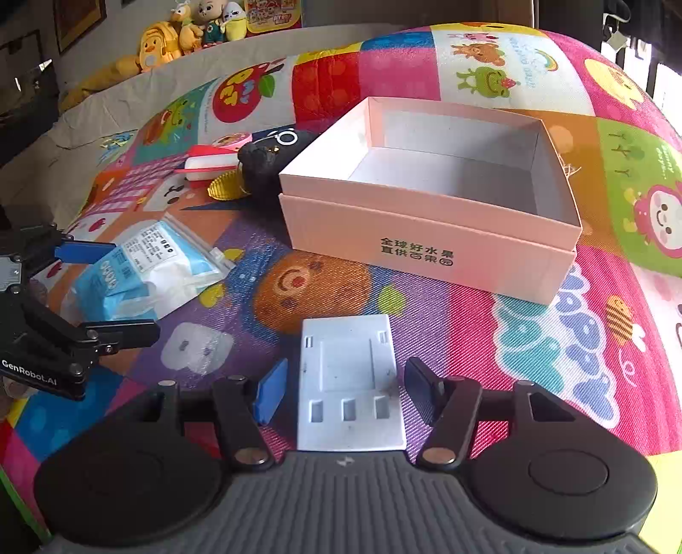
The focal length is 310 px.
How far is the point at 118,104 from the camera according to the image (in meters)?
1.116

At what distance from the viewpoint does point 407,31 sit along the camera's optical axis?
38.1 cm

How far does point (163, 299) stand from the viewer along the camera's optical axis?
7.64 inches

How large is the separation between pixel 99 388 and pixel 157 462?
7.16 inches

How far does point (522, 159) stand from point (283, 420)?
1.096 feet

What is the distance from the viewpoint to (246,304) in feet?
0.701

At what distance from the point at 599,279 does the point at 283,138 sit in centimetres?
29.7

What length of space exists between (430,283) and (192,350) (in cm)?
16.7

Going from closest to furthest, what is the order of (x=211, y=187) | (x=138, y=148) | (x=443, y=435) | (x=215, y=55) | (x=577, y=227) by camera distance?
(x=443, y=435) → (x=577, y=227) → (x=211, y=187) → (x=138, y=148) → (x=215, y=55)

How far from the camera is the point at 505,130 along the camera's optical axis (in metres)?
0.278

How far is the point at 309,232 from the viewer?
0.223 meters

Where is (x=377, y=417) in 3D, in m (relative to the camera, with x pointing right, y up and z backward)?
(0.013, -0.053, -0.120)

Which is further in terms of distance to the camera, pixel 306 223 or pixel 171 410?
pixel 306 223

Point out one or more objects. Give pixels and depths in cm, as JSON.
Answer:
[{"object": "pink box", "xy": [431, 213], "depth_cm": 17.5}, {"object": "white plastic plate", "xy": [350, 384], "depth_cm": 13.1}, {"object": "patterned mat", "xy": [533, 362], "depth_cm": 16.3}]

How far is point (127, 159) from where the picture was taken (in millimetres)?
532

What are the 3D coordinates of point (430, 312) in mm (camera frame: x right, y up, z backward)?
(54, -16, -198)

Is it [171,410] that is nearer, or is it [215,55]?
[171,410]

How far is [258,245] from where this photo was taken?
10.22 inches
